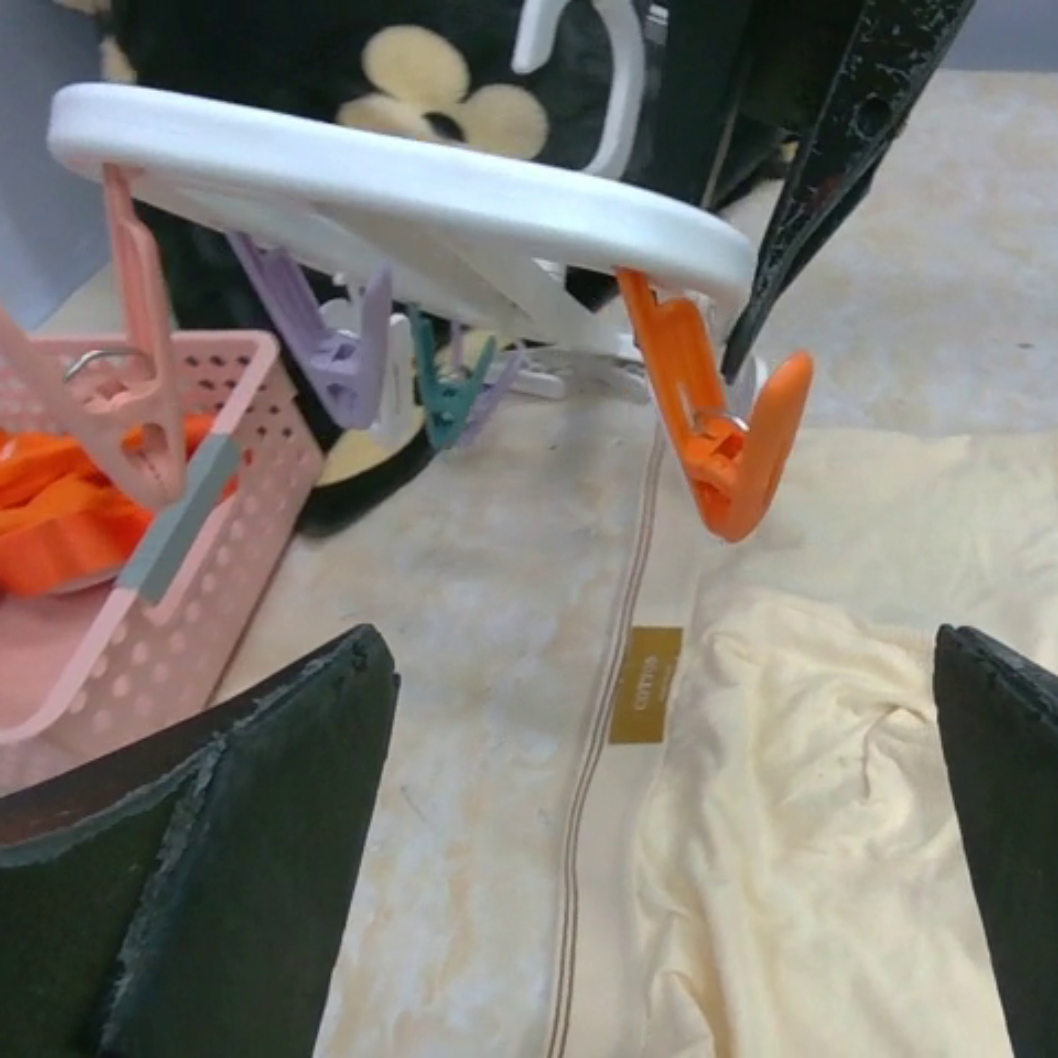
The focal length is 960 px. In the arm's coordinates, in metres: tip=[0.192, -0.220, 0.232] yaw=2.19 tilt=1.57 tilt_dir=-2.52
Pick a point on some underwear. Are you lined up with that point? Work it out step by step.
Underwear: at (772, 926)
Where the gripper would land if it went straight down: (793, 1003)
Offset right in the picture ~ -0.005 m
Offset up in the picture ~ 0.024 m
Picture right, in the arm's axes = (cos(yaw), sin(yaw)) = (cos(2.19), sin(2.19)) = (-0.580, 0.814)
Picture up, in the arm's axes = (-sin(yaw), cos(yaw)) = (-0.814, -0.580)
Move = offset right * picture right + offset up * picture up = -0.005 * (-0.580, 0.814) + 0.024 * (-0.814, -0.580) = (-0.017, -0.018) m
New position = tip + move = (0.192, -0.220) + (-0.017, -0.018) = (0.175, -0.238) m
Distance to move = sqrt((-0.017)**2 + (-0.018)**2) = 0.025 m
Lined up (within 0.02 m)? 0.025 >= 0.02, so no
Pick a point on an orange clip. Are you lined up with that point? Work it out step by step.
Orange clip: at (732, 452)
Where the gripper would land if it went straight down: (793, 1003)
Offset right in the picture ~ 0.012 m, ignoring height (the point only appears left of the landing spot because of the viewpoint)
Offset up in the picture ~ 0.054 m
Picture right, in the arm's axes = (cos(yaw), sin(yaw)) = (cos(2.19), sin(2.19)) = (-0.580, 0.814)
Picture up, in the arm's axes = (-sin(yaw), cos(yaw)) = (-0.814, -0.580)
Move = offset right * picture right + offset up * picture up = 0.012 * (-0.580, 0.814) + 0.054 * (-0.814, -0.580) = (-0.051, -0.022) m
New position = tip + move = (0.192, -0.220) + (-0.051, -0.022) = (0.141, -0.242) m
Distance to move = sqrt((-0.051)**2 + (-0.022)**2) = 0.056 m
Lined up (within 0.02 m)? 0.056 >= 0.02, so no
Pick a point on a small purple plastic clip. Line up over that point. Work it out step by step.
Small purple plastic clip: at (344, 358)
Where the gripper would land if it went straight down: (793, 1003)
Offset right in the picture ~ -0.098 m
Offset up in the picture ~ 0.128 m
Picture right, in the arm's axes = (cos(yaw), sin(yaw)) = (cos(2.19), sin(2.19)) = (-0.580, 0.814)
Picture up, in the arm's axes = (-sin(yaw), cos(yaw)) = (-0.814, -0.580)
Move = offset right * picture right + offset up * picture up = -0.098 * (-0.580, 0.814) + 0.128 * (-0.814, -0.580) = (-0.047, -0.154) m
New position = tip + move = (0.192, -0.220) + (-0.047, -0.154) = (0.145, -0.374) m
Distance to move = sqrt((-0.047)**2 + (-0.154)**2) = 0.161 m
Already lined up (within 0.02 m)? 0.161 >= 0.02, so no
